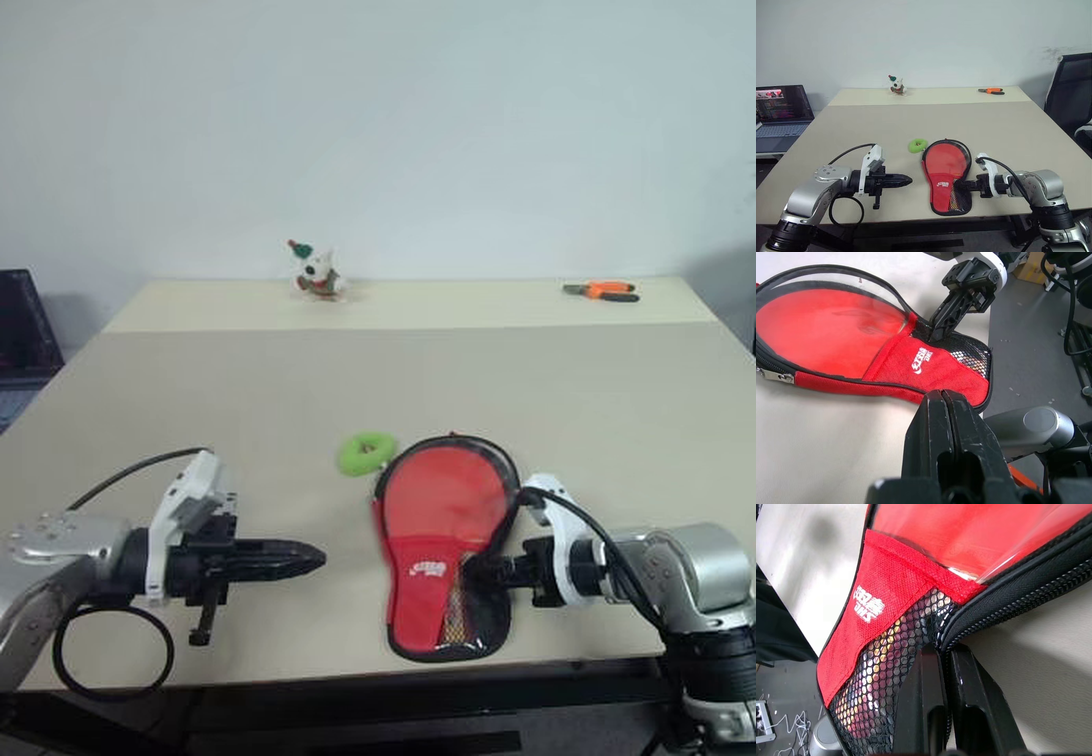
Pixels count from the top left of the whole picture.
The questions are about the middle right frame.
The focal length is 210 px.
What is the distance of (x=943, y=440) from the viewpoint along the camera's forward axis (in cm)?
6.1

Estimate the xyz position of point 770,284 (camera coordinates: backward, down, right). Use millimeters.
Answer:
(-198, -92, -148)

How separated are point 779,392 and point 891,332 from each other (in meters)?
0.118

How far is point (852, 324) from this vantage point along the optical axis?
0.710 feet

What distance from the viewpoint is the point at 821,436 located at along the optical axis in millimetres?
145

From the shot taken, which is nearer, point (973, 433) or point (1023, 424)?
point (973, 433)

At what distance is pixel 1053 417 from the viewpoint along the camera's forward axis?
0.330 m

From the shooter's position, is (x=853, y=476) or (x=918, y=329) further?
(x=918, y=329)

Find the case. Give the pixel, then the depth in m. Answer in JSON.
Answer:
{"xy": [929, 365], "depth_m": 0.211}

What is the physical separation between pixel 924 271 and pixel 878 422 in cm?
30.4

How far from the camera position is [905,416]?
0.172m

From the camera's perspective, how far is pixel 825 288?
0.229m

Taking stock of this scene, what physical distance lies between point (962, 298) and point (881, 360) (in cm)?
11.3

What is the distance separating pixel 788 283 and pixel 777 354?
89 mm

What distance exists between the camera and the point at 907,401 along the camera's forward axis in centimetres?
18.3

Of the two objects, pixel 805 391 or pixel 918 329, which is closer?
pixel 805 391

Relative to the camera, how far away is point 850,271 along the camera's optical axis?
249 millimetres

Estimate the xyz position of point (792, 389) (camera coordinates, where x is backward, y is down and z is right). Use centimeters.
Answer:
(-16.0, 0.8, -10.3)
